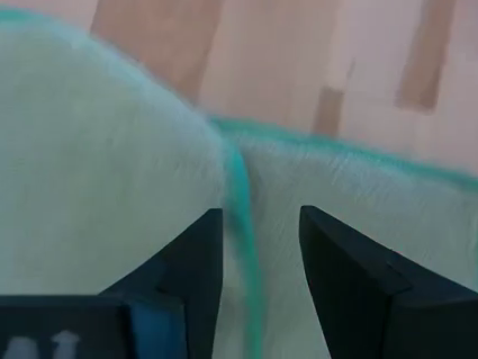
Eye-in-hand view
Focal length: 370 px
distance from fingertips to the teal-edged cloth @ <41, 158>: 8 cm
